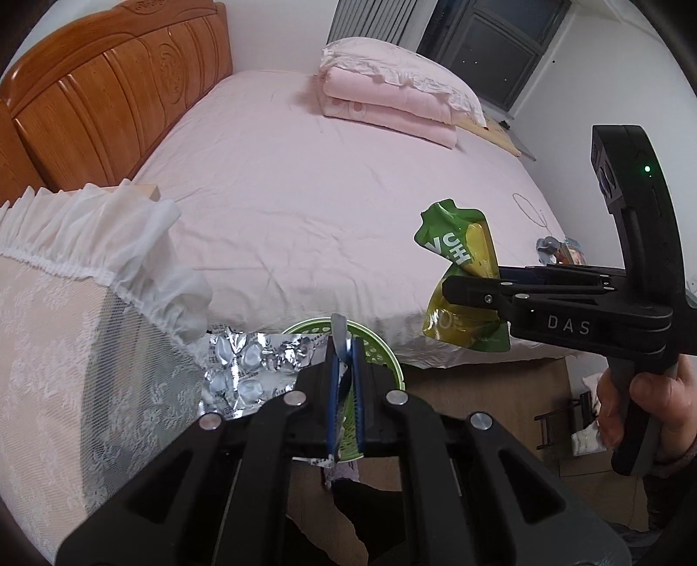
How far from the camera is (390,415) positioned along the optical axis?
0.243ft

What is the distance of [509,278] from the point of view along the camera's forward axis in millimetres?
167

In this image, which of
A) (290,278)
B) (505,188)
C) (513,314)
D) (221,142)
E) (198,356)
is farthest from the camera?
(505,188)

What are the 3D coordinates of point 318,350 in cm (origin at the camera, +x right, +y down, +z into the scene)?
(-1.5, 3.9, 15.6)

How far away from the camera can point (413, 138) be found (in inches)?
40.86

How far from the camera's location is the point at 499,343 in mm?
159

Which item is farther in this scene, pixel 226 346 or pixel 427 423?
pixel 226 346

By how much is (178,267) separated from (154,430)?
7.04 inches

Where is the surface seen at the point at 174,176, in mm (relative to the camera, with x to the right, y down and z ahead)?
(-486, -309, 618)

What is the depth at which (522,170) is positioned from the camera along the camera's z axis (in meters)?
1.33

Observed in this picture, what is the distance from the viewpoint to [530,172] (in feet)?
5.86

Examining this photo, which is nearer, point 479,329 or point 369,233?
point 479,329

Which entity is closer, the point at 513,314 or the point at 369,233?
the point at 513,314

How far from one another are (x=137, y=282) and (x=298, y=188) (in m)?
0.58

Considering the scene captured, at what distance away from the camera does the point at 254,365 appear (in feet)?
0.47

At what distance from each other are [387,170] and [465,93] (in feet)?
1.95

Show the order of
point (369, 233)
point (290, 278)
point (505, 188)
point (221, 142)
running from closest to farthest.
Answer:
1. point (290, 278)
2. point (369, 233)
3. point (221, 142)
4. point (505, 188)

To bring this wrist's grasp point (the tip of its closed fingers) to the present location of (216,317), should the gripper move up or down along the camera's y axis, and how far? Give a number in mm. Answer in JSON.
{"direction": "down", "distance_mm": 35}

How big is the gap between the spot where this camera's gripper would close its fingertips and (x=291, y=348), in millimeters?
38

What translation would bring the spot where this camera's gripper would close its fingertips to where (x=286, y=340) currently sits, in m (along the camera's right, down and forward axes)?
(-0.034, -0.001, 0.024)

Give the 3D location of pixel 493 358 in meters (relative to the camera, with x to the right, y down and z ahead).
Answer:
(0.527, 0.265, 0.814)

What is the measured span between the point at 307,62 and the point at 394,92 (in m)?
0.79

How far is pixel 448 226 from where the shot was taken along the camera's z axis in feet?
0.60

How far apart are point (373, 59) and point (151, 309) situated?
1103 mm

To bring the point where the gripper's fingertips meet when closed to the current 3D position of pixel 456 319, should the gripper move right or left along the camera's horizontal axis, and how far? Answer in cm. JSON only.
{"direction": "right", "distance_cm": 7.3}

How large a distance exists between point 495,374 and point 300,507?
106.0 cm

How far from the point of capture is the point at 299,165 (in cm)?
75.0
